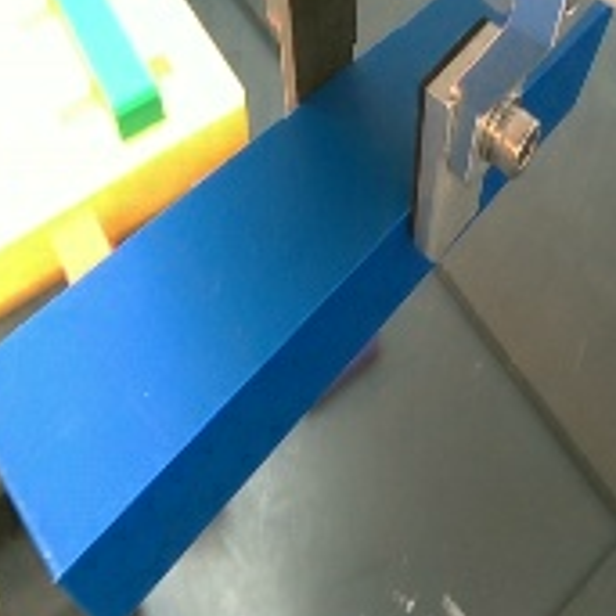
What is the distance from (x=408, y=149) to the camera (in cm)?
13.6

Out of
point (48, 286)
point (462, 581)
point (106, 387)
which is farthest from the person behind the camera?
point (48, 286)

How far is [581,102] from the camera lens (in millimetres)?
366

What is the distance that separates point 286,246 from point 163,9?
1.432 feet

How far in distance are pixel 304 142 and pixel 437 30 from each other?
0.171 feet

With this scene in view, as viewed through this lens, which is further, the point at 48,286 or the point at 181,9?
the point at 181,9

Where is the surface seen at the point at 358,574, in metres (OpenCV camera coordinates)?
(0.032, 0.125, 0.355)

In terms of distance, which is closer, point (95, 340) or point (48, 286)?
point (95, 340)

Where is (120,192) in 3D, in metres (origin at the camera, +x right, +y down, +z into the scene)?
(-0.141, -0.066, 0.434)

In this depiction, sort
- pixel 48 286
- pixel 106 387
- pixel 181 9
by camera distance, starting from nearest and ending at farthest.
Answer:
pixel 106 387
pixel 48 286
pixel 181 9

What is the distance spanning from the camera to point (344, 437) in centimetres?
39.2

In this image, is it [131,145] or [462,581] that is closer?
[462,581]

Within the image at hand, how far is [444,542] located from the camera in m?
0.36

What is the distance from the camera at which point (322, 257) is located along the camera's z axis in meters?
0.12

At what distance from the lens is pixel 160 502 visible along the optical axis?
4.02 inches

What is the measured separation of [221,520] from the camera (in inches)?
14.60

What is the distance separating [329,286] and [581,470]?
332mm

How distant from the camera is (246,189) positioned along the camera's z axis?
132 mm

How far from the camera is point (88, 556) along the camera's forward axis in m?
0.09

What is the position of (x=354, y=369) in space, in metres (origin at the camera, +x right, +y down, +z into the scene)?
(0.035, 0.033, 0.412)

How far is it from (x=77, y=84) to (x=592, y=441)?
439mm

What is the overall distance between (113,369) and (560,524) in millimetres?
342

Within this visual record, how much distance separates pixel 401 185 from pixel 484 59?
34 millimetres
